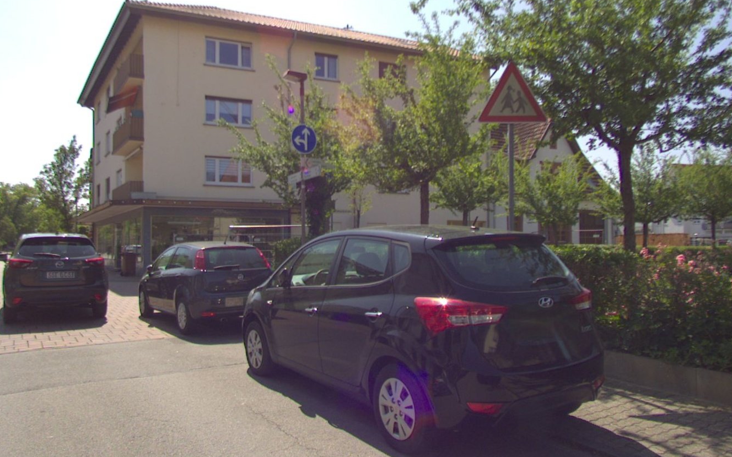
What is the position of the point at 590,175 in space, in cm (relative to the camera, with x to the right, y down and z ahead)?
(783, -179, 2019)

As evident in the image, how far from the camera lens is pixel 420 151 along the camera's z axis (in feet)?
33.9

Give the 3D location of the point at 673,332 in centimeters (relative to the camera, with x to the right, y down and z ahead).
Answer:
(297, 99, 563)

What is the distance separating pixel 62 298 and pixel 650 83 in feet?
30.6

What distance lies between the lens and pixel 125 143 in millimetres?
24505

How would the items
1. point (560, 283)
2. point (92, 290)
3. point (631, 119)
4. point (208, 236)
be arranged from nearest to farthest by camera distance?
point (560, 283), point (631, 119), point (92, 290), point (208, 236)

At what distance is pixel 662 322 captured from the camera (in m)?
5.60

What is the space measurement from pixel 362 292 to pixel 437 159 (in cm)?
523

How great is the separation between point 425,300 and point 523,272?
28.5 inches

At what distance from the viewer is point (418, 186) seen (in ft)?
32.8

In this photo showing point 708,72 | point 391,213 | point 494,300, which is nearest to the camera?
point 494,300

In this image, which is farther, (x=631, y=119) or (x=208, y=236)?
(x=208, y=236)

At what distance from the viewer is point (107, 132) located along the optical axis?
108 feet

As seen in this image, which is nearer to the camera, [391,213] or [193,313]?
[193,313]

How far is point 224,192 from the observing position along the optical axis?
1022 inches

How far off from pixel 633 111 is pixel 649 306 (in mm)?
1975

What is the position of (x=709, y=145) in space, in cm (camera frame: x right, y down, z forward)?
(368, -87, 630)

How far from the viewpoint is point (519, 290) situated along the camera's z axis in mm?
4635

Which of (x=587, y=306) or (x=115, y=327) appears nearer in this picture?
(x=587, y=306)

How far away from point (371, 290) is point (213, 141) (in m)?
23.1

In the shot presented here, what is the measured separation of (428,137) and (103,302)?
6.47 metres

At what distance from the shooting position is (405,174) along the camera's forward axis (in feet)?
31.6

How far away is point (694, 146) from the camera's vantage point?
641 cm
